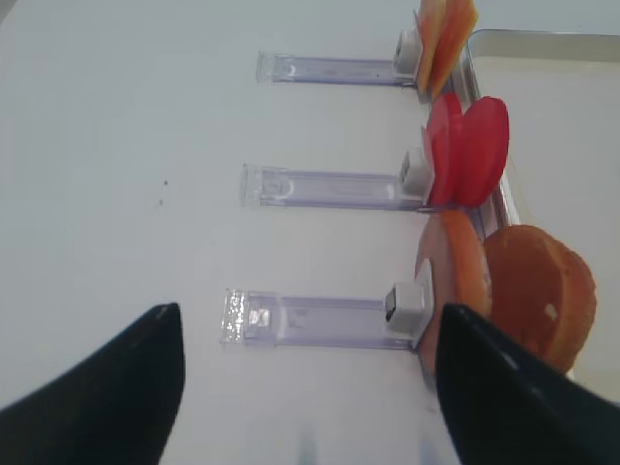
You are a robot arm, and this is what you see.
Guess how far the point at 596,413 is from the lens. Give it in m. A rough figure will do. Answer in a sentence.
I'd say 0.07 m.
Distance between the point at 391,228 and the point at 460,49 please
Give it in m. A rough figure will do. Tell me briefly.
Around 0.17 m, point to point.
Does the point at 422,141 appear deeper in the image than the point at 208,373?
yes
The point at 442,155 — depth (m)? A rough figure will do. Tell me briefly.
Roughly 0.35 m from the viewpoint.
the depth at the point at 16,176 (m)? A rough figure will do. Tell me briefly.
Close to 0.39 m.
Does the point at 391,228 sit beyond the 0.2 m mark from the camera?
yes
